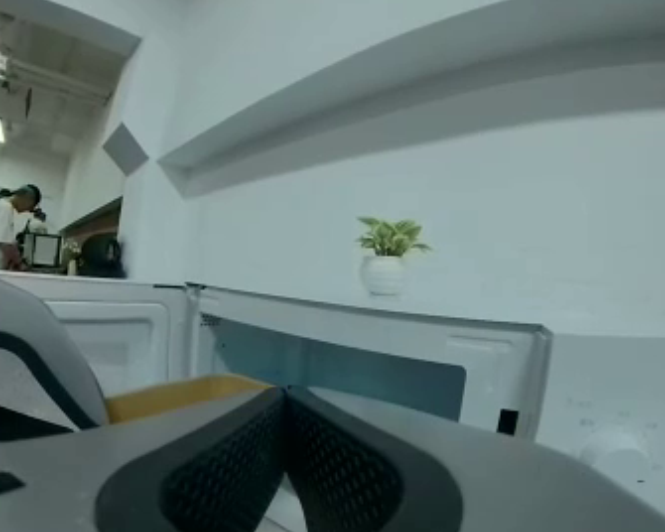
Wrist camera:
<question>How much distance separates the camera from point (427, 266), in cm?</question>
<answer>59.9 cm</answer>
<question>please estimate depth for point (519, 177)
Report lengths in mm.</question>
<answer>502 mm</answer>
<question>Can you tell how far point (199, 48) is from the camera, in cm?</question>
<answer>98.9 cm</answer>
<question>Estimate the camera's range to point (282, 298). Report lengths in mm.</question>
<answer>264 mm</answer>
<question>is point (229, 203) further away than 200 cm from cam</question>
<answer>no</answer>
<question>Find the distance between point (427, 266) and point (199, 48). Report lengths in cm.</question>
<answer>123.5 cm</answer>
